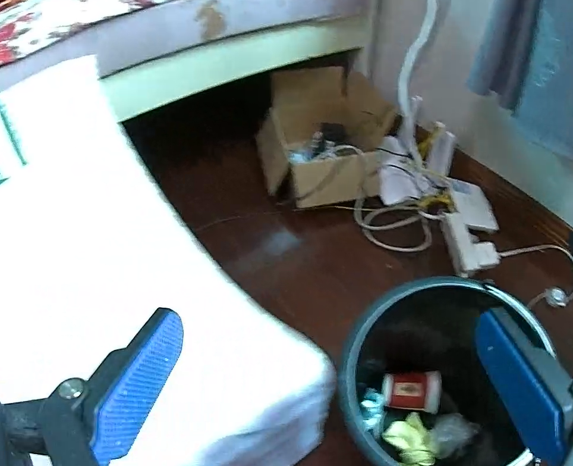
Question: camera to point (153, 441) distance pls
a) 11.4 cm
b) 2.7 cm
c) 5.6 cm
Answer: a)

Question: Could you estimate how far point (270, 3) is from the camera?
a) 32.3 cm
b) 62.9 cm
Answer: b)

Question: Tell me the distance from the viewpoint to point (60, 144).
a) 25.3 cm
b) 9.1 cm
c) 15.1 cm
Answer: a)

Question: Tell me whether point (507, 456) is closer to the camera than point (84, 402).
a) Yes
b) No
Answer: b)

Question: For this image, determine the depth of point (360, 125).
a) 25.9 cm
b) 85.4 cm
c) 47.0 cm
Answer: b)

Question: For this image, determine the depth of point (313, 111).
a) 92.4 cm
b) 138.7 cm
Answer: a)

